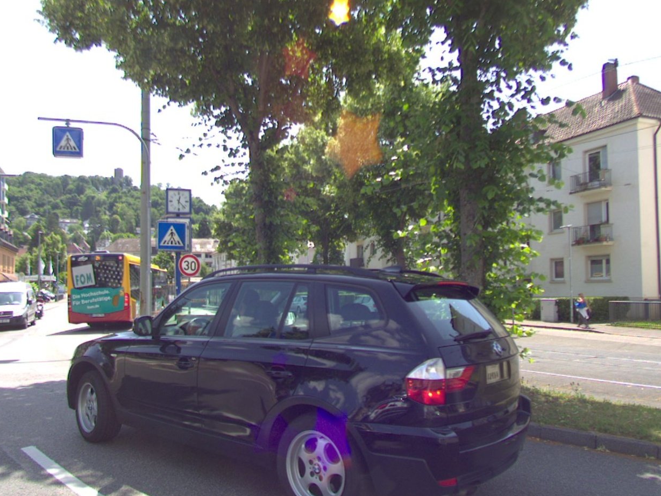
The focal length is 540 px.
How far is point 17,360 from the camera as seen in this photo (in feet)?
39.3

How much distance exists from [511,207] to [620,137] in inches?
1014

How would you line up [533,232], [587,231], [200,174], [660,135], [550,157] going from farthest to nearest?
1. [587,231]
2. [660,135]
3. [200,174]
4. [533,232]
5. [550,157]

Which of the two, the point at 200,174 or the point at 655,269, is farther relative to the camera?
the point at 655,269

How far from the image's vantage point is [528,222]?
839 cm

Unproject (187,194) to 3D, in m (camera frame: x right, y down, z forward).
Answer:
(-5.61, -2.05, 20.67)

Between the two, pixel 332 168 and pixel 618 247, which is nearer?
pixel 332 168

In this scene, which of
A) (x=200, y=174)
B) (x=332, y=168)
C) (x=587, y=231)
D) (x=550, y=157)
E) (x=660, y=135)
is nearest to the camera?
(x=550, y=157)

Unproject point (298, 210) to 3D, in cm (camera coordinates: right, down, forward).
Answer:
(-71, -78, 1145)

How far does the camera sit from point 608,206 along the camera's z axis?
3035 cm

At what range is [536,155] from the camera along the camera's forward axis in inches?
300

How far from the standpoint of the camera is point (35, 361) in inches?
452

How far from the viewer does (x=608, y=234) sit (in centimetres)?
3035

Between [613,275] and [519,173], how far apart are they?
26.3 meters

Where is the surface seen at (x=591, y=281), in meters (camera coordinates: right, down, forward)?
(14.40, 1.86, 31.42)

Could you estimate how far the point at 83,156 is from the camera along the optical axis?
584 inches

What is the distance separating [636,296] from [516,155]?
25.3m

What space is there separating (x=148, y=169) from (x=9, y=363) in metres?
6.56

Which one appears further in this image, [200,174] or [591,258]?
[591,258]

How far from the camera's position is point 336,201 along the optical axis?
96.5ft

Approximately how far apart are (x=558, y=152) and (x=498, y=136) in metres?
0.80

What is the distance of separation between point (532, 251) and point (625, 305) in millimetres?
22712

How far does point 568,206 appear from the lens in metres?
8.50
